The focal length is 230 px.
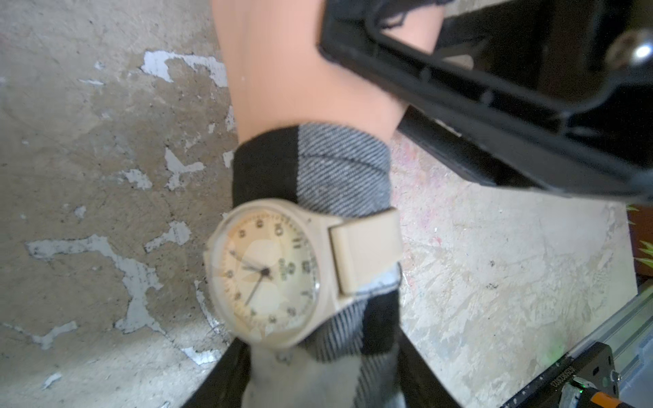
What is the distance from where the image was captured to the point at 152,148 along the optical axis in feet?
0.429

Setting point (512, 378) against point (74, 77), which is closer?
point (74, 77)

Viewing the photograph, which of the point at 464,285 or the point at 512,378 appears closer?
the point at 464,285

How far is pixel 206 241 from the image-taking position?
0.139 metres

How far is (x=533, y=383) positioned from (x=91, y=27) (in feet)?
1.536

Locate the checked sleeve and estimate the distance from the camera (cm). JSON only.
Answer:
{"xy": [335, 165], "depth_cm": 6.5}

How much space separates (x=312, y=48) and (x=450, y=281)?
0.716 feet

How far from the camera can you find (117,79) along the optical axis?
126 mm

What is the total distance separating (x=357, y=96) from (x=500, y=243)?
25.5cm

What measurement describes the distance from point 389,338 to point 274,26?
95 mm

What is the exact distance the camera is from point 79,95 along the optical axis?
0.120 m

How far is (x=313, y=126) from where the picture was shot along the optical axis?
66mm

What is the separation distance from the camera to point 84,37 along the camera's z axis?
0.399ft

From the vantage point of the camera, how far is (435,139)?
0.095 metres

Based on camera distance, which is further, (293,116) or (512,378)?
(512,378)

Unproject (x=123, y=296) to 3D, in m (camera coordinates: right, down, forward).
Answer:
(-0.108, 0.048, 0.123)

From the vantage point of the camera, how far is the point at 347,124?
0.069 metres

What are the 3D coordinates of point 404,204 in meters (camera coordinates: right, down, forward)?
(0.069, 0.003, 0.195)
